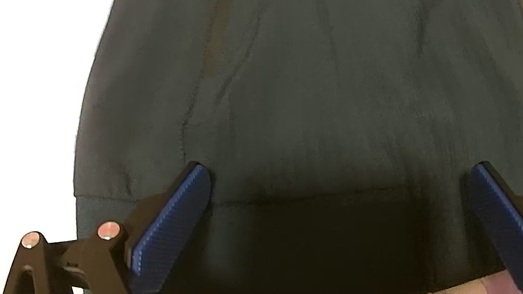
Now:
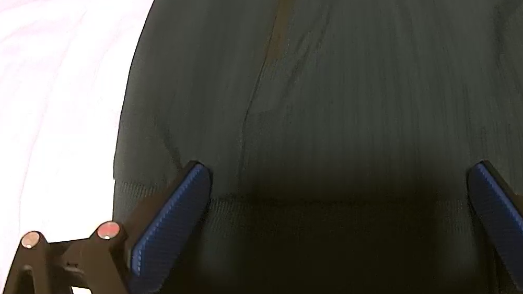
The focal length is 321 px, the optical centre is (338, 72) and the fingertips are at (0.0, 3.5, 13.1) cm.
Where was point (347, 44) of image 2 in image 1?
[272, 51]
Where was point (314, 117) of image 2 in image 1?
[244, 121]
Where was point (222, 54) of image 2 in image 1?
[163, 72]
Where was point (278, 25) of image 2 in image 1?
[211, 41]
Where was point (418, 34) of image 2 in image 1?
[339, 34]
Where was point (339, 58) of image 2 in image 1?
[265, 64]
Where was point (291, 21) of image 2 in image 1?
[223, 35]
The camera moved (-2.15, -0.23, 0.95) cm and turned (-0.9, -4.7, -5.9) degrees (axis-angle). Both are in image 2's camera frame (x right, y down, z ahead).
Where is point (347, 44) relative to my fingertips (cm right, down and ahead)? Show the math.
Same point in image 1: (272, 51)
Lens distortion: small
Corrected for the turn = (272, 51) rotated by (0.9, 4.7, 5.9) degrees = (302, 41)
Disparity in x = 302 - 347 = -45 px
Pixels from centre = 302 - 338 = -36 px
Depth = (focal length * move right - pixels from centre * move ahead) / disparity = (321 * (-2.15) - (-36) * 0.95) / (-45) = (-690.15 - (-34.2)) / (-45) = -655.95 / (-45) = 14.6 cm
Right of the camera = (x - centre x) * depth / focal length = (347 - 338) * 14.6 / 321 = 0.4 cm
Down from the camera = (y - centre y) * depth / focal length = (44 - 72) * 14.6 / 321 = -1.3 cm
From the fingertips = (right, down, depth) - fingertips = (0.4, -1.3, 14.6) - (0.0, 3.5, 13.1) = (0.4, -4.8, 1.5) cm
If I closed now, would that point be between the fingertips? no
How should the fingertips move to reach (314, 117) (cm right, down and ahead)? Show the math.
Same point in image 1: (244, 121)
Lens distortion: too large to triangulate
Depth by eye: about 12.2 cm
Right of the camera = (x - centre x) * depth / focal length = (314 - 338) * 12.2 / 321 = -0.9 cm
Down from the camera = (y - centre y) * depth / focal length = (117 - 72) * 12.2 / 321 = 1.7 cm
From the fingertips = (right, down, depth) - fingertips = (-0.9, 1.7, 12.2) - (0.0, 3.5, 13.1) = (-0.9, -1.8, -0.9) cm
If I closed now, would that point be between the fingertips? no
